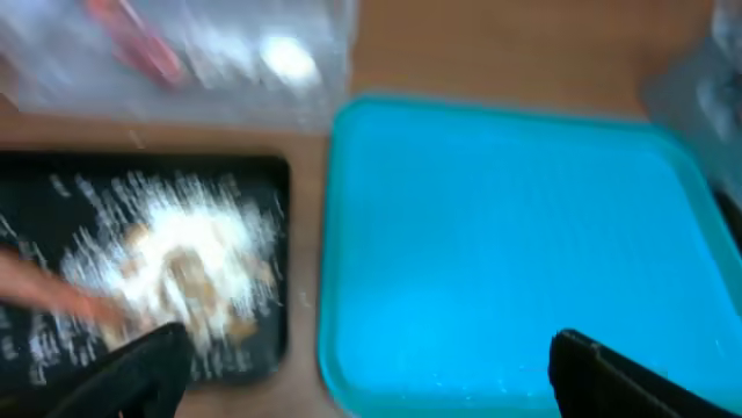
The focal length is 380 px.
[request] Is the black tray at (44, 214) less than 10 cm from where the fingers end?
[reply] No
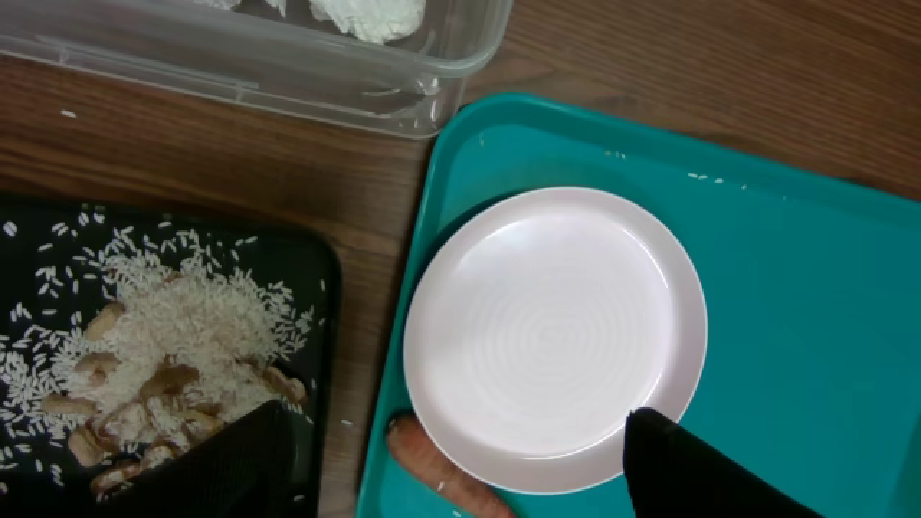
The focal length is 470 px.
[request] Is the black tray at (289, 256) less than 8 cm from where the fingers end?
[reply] No
